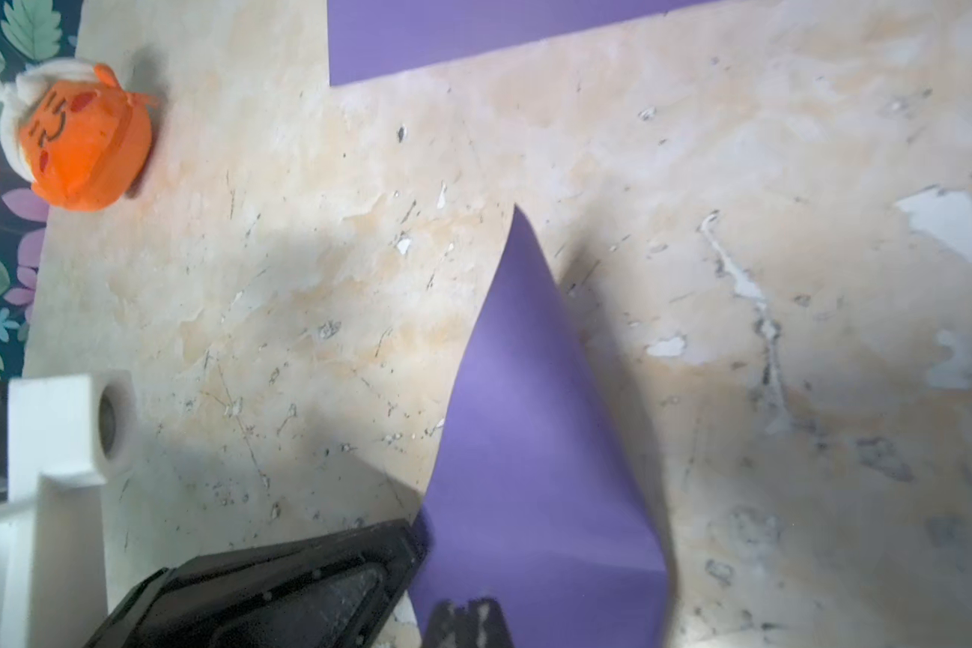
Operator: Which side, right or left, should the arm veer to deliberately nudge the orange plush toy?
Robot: Left
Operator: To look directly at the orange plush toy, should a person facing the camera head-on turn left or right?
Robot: Right
